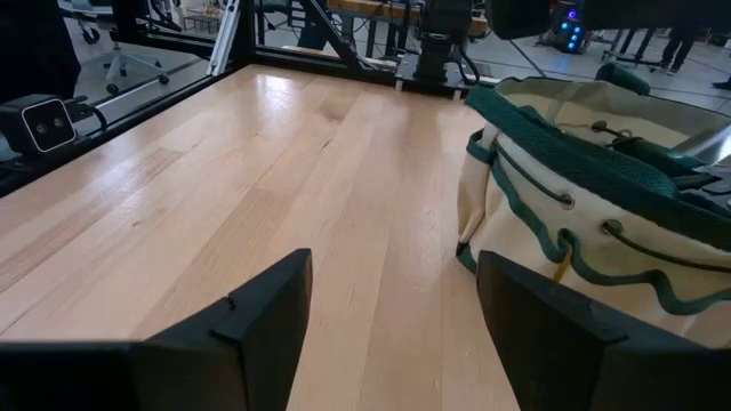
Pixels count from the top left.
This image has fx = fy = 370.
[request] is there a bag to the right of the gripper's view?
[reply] yes, on the right
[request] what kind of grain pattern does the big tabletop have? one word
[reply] wood
[request] Between the table at x=393, y=268 and the spot at x=669, y=208, what's the distance? Roughly is fine.
[reply] 18 cm
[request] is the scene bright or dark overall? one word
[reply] bright
